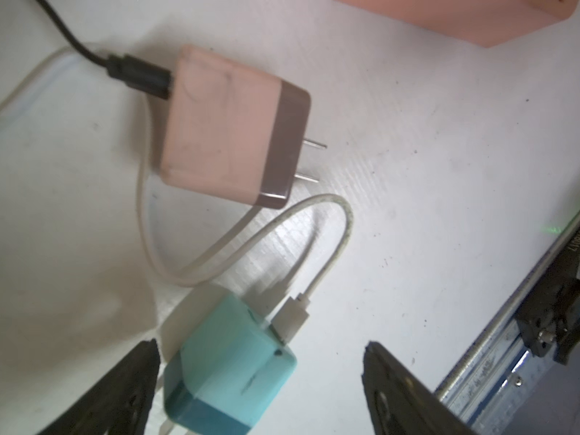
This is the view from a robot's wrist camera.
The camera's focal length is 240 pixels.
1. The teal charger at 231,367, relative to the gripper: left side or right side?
That's left.
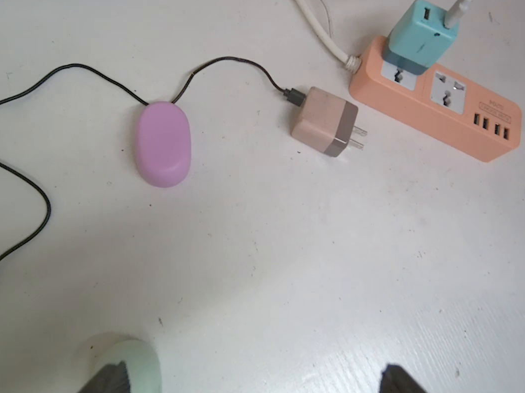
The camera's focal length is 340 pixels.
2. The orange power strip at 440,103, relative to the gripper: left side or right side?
That's right.
